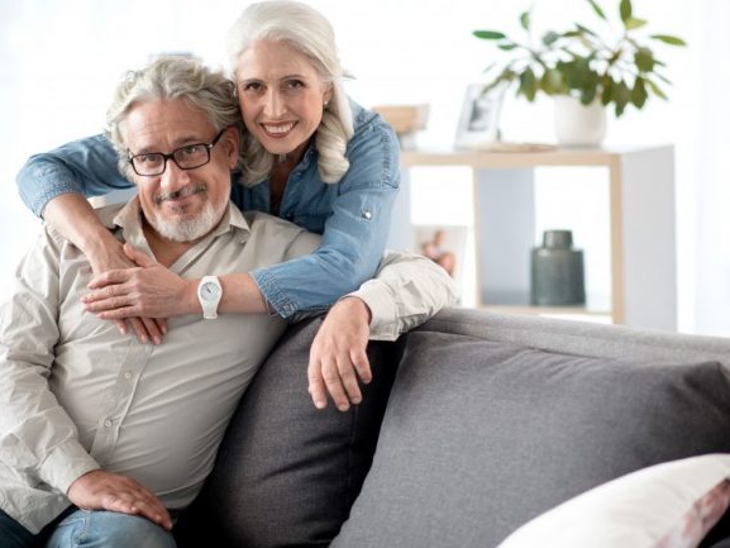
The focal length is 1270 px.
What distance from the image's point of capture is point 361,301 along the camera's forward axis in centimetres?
206

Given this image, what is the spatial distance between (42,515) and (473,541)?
79 cm

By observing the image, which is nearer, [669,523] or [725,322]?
[669,523]

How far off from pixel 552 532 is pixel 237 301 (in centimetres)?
89

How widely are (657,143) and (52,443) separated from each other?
287cm

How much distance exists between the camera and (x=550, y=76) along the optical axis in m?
4.09

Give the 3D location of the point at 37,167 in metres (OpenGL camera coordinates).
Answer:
(-0.62, 0.20, -2.45)

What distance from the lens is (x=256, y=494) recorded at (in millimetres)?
2082

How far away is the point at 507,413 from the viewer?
5.84ft

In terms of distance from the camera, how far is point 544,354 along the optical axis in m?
1.89

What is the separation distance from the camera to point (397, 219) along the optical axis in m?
4.51

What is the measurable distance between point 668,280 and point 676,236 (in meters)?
0.44

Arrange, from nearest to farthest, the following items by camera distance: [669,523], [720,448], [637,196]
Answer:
[669,523] → [720,448] → [637,196]

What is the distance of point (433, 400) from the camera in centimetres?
189

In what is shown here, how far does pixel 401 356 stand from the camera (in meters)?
2.11

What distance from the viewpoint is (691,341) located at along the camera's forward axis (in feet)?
6.07

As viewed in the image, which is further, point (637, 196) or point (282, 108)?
point (637, 196)

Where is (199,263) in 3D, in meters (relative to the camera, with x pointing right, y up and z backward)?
(-0.30, 0.02, -2.29)

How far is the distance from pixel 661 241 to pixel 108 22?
2.23m

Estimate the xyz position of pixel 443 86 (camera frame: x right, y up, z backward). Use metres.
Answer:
(0.31, 0.74, -4.99)

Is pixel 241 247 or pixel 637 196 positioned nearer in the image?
pixel 241 247

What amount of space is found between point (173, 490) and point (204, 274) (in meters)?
0.39

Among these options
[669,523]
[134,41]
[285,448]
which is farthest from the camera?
[134,41]
